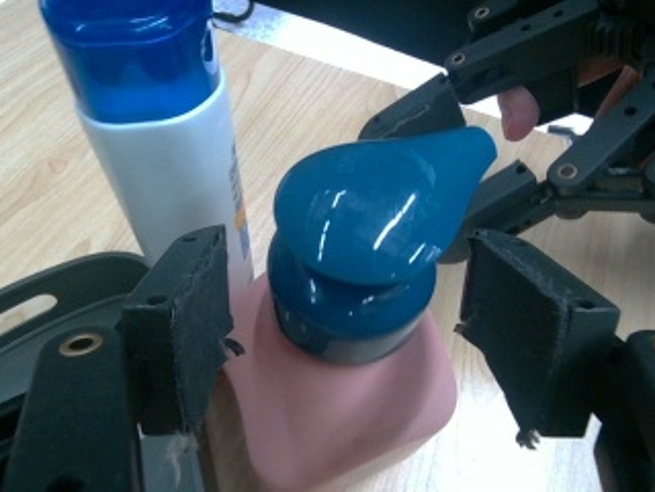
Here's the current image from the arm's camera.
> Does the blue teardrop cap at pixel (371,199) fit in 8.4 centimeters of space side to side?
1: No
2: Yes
2
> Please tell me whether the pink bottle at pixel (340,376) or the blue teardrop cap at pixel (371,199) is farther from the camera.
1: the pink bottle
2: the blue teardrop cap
1
